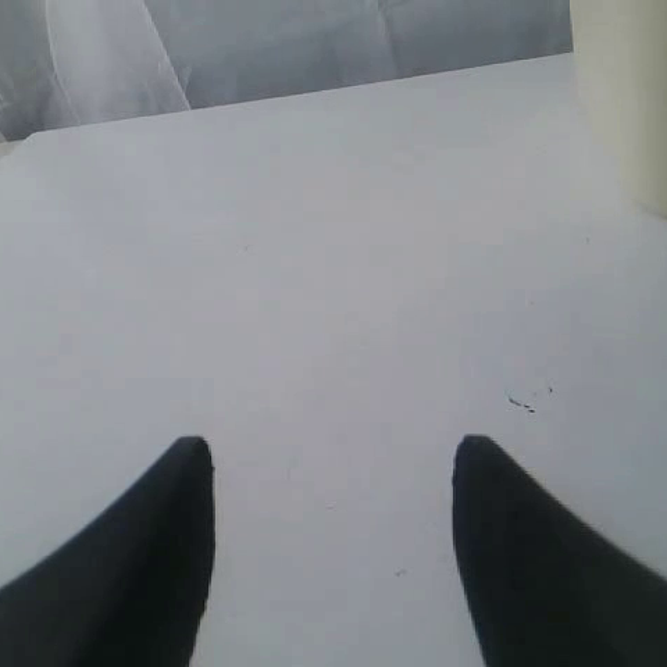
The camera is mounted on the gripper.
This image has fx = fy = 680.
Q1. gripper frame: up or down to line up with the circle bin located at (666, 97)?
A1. up

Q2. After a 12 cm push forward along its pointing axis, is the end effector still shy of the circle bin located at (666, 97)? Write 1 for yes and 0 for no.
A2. 1

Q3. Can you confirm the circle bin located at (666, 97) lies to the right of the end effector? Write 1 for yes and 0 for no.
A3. 1

